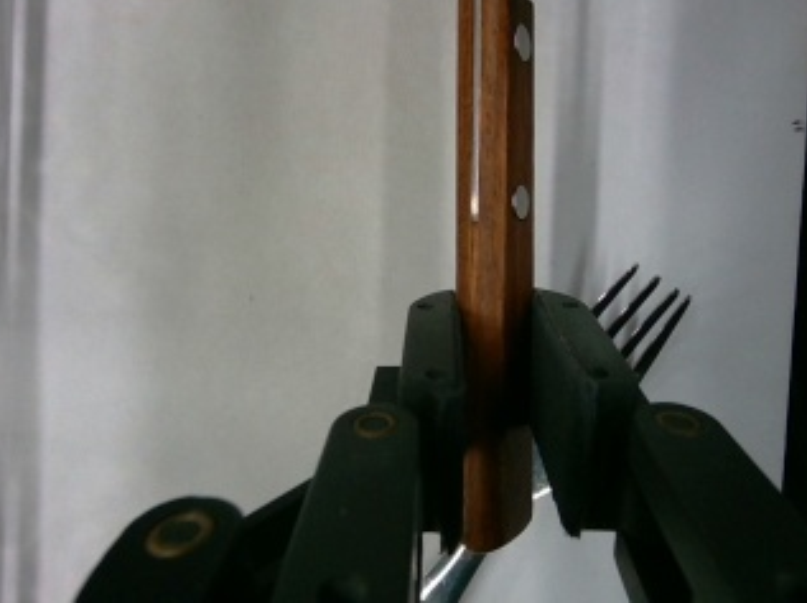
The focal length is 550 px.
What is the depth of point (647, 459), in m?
0.062
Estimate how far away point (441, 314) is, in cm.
8.7
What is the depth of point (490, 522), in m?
0.084
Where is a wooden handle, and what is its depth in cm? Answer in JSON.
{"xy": [495, 151], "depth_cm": 8.3}
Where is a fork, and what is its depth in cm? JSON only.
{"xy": [446, 576], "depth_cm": 14.6}
